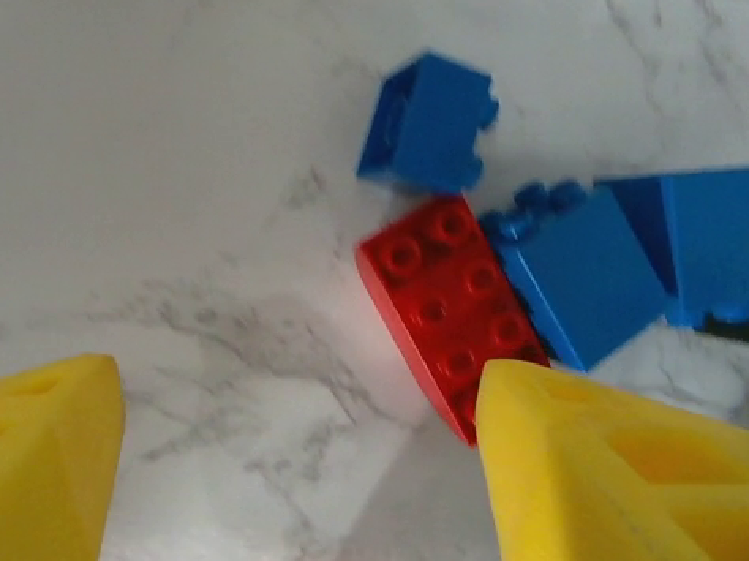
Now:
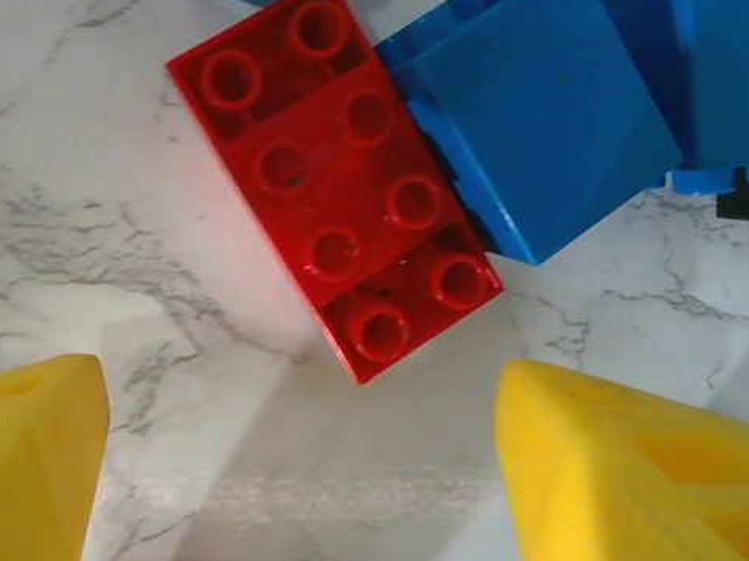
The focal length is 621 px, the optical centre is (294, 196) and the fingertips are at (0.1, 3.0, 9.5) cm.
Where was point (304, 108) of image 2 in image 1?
[443, 272]
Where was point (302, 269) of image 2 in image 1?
[439, 371]
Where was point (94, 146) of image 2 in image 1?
[291, 284]
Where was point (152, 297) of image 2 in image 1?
[325, 387]
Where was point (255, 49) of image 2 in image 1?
[417, 237]
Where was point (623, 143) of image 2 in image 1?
[636, 296]
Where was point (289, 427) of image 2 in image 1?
[410, 475]
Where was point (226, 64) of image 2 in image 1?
[400, 246]
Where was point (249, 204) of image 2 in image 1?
[407, 331]
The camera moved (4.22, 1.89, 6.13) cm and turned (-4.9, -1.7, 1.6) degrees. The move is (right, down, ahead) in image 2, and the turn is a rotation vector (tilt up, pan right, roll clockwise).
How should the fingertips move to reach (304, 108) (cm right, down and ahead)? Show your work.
In image 1: (443, 272)
Lens distortion: small
Corrected for the turn = (443, 272) rotated by (4.9, 1.7, -1.6) degrees = (463, 214)
Shift in x = 463 - 304 = 159 px
Pixels from centre = 463 - 294 = 169 px
Depth = (focal length * move right - pixels from centre * move ahead) / shift = (621 * 4.22 - 169 * 6.13) / 159 = (2620.62 - 1035.97) / 159 = 1584.65 / 159 = 10.0 cm
Right of the camera = (x - centre x) * depth / focal length = (304 - 294) * 10.0 / 621 = 0.2 cm
Down from the camera = (y - centre y) * depth / focal length = (108 - 196) * 10.0 / 621 = -1.4 cm
From the fingertips = (right, down, depth) - fingertips = (0.2, -1.4, 10.0) - (0.1, 3.0, 9.5) = (0.1, -4.4, 0.5) cm
Between the fingers? no
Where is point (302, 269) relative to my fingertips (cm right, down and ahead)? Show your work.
In image 1: (439, 371)
Lens distortion: small
Corrected for the turn = (439, 371) rotated by (4.9, 1.7, -1.6) degrees = (460, 312)
Shift in x = 460 - 302 = 158 px
Pixels from centre = 460 - 294 = 166 px
Depth = (focal length * move right - pixels from centre * move ahead) / shift = (621 * 4.22 - 166 * 6.13) / 158 = (2620.62 - 1017.58) / 158 = 1603.04 / 158 = 10.1 cm
Right of the camera = (x - centre x) * depth / focal length = (302 - 294) * 10.1 / 621 = 0.1 cm
Down from the camera = (y - centre y) * depth / focal length = (269 - 196) * 10.1 / 621 = 1.2 cm
From the fingertips = (right, down, depth) - fingertips = (0.1, 1.2, 10.1) - (0.1, 3.0, 9.5) = (0.0, -1.8, 0.6) cm
Between the fingers? maybe
